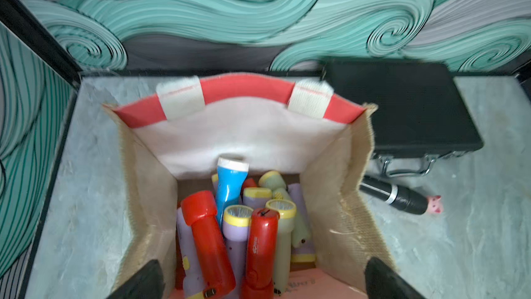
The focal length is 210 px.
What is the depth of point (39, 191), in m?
0.38
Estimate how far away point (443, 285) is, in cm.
37.5
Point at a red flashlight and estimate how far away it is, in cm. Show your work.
Position in the image: (199, 208)
Endpoints: (196, 249), (224, 241)
Span in pixels = sqrt((224 - 196)^2 + (249 - 241)^2) = 29 px
Physical span ≈ 3.6 cm
Depth = focal length * physical span / span in pixels = 210 * 3.6 / 29 = 26.1 cm
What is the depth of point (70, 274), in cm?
32.8
